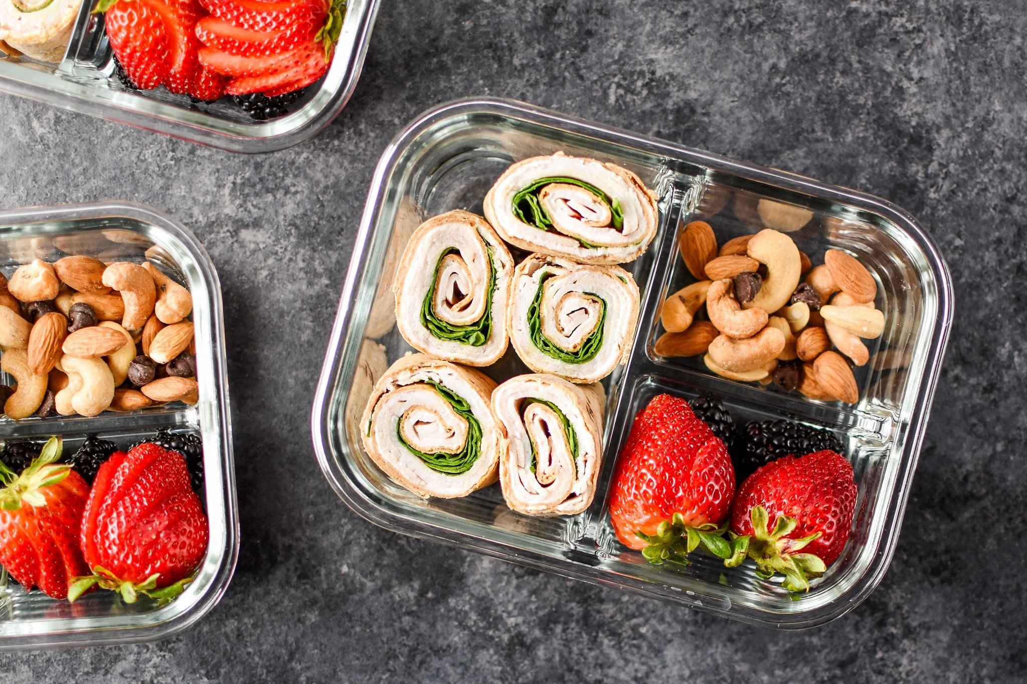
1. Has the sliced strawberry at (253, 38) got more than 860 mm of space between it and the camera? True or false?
False.
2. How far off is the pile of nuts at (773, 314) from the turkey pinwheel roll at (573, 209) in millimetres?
94
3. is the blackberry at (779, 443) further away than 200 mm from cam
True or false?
True.
